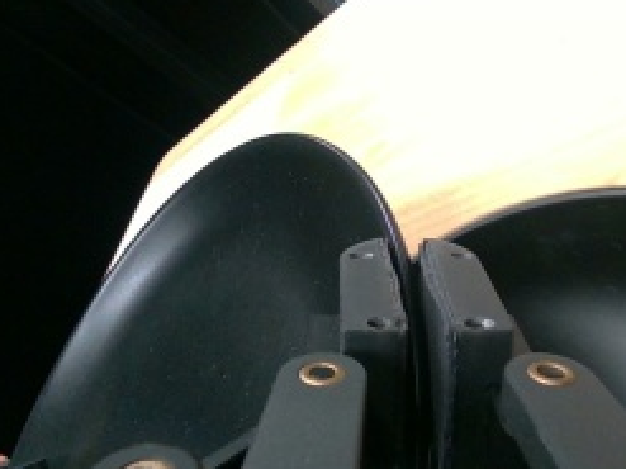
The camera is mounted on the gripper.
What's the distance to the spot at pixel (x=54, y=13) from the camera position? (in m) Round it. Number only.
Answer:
1.38
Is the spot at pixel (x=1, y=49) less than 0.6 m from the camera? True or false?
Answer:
false
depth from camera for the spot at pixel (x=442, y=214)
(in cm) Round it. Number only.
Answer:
26
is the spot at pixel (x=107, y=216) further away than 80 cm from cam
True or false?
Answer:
true
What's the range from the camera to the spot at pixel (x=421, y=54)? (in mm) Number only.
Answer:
361
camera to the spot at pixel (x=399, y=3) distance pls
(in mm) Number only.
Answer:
436
